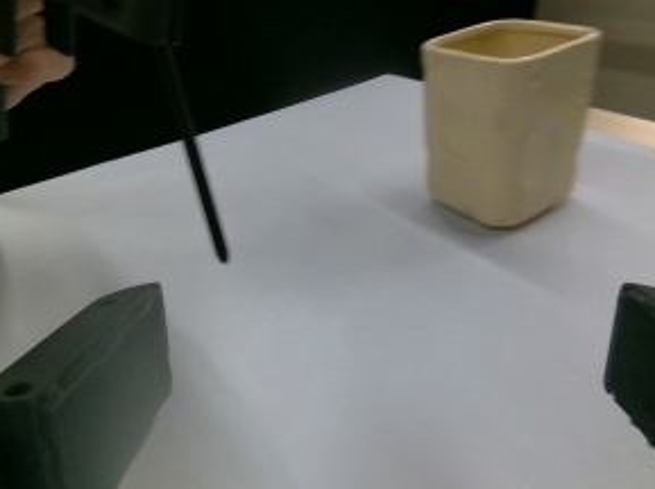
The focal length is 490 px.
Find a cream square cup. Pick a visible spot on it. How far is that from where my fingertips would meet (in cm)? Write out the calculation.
Where the fingertips would meet: pixel (382, 308), depth: about 11.2 cm
Cream square cup: pixel (508, 69), depth: about 25.4 cm
Forward = object depth - fingertip depth = 25.4 - 11.2 = 14.2 cm
Right of the fingertips: about 7.7 cm
Down from the fingertips: about -11.4 cm
Total distance = sqrt(forward^2 + right^2 + down^2) = sqrt(14.2^2 + 7.7^2 + (-11.4)^2) = 19.8 cm
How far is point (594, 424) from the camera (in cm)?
20.0
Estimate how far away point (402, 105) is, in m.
0.541
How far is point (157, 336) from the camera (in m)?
0.087
